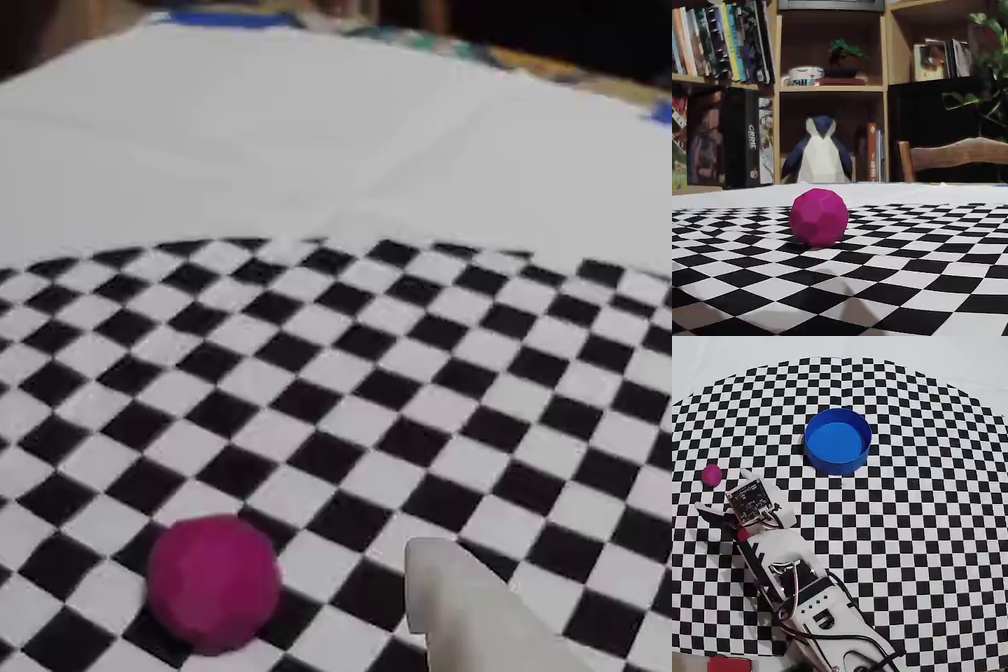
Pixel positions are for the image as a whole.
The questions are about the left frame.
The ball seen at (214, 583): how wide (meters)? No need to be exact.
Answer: 0.03 meters.
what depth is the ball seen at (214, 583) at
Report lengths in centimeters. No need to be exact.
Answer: 22 centimeters.
